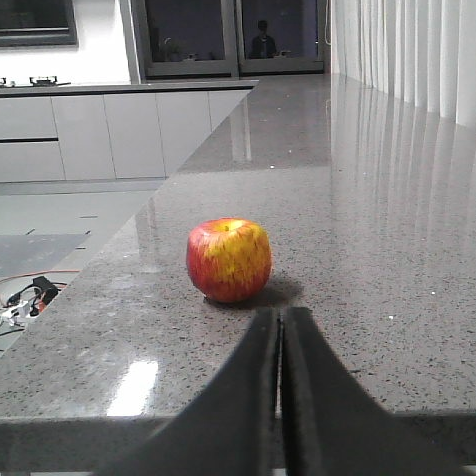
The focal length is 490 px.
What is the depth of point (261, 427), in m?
0.07
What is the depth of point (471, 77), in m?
1.22
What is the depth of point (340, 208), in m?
0.66
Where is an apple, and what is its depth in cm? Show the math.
Location: (230, 258)
Endpoints: (186, 260), (272, 260)
Apparent size = 272 - 186 = 86 px
Physical size ≈ 7.1 cm
Depth = focal length × physical size / apparent size = 490 × 7.1 / 86 = 40.5 cm
